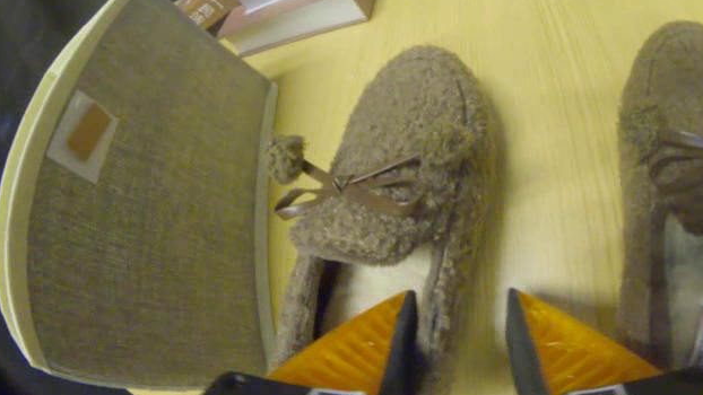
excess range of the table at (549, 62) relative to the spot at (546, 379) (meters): 0.121
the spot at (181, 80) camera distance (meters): 0.222
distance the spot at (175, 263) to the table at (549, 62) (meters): 0.271
